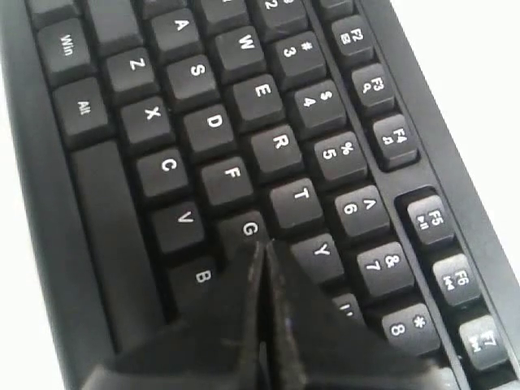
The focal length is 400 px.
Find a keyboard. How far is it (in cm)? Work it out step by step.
Position in the image: (184, 130)
Edges: (24, 194), (475, 194)
Apparent size = 475 − 24 = 451 px
Actual size ≈ 15.0 cm
Depth = focal length × actual size / apparent size = 400 × 15.0 / 451 = 13.3 cm
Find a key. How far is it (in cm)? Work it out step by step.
Position in the image: (62, 42)
Edges: (56, 24), (73, 80)
Apparent size = √((73 − 56)² + (80 − 24)²) = 59 px
Actual size ≈ 2.2 cm
Depth = focal length × actual size / apparent size = 400 × 2.2 / 59 = 14.9 cm
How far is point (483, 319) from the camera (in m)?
0.119
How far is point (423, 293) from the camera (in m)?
0.124
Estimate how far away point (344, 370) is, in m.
0.053
